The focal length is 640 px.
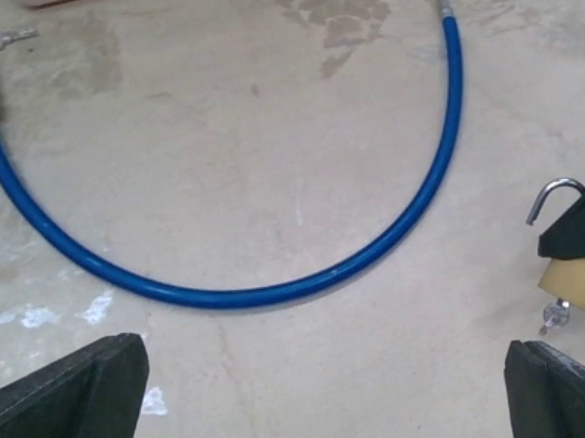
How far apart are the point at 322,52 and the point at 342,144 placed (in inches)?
3.32

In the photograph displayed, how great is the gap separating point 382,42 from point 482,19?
0.09m

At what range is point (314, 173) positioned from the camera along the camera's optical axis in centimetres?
45.2

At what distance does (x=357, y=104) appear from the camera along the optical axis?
0.48 meters

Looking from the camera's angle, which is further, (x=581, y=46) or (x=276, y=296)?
(x=581, y=46)

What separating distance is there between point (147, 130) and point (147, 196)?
0.171 ft

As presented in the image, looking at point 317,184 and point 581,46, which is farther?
point 581,46

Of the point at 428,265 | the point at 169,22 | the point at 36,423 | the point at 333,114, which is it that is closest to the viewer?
the point at 36,423

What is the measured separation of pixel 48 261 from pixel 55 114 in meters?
0.11

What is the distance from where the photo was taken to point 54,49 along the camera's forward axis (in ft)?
1.62

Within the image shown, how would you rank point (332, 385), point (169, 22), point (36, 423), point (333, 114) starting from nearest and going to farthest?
point (36, 423), point (332, 385), point (333, 114), point (169, 22)

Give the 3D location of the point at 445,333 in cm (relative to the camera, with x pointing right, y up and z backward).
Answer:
(9.9, -7.4, -40.2)

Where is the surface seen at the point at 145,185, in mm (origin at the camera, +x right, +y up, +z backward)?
(-98, 22, -445)

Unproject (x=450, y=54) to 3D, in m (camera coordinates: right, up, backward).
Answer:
(0.124, 0.128, -0.490)

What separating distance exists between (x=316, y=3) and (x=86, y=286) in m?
0.28

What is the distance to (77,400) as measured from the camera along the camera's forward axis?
0.375 feet

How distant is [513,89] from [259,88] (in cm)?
19.7

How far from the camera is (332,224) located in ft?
1.43

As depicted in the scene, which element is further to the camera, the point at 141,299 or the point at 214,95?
the point at 214,95

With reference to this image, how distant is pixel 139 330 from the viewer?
1.314 ft

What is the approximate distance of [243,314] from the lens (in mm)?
406

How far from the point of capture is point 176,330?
40.1 centimetres

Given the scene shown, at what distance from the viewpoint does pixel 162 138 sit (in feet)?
1.52
